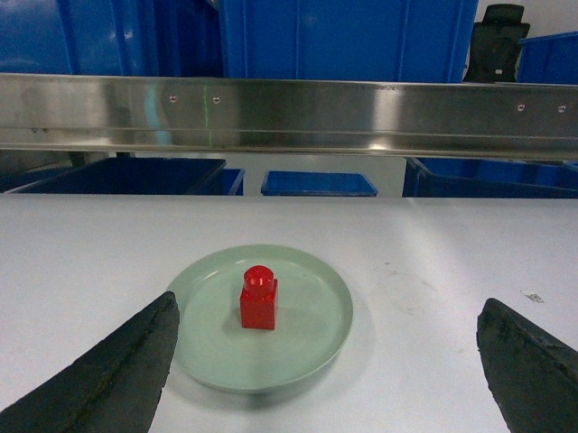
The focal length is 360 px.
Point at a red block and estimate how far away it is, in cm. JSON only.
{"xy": [260, 298], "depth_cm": 31.6}
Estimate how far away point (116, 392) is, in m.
0.07
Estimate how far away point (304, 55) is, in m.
0.46
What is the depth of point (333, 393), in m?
0.28
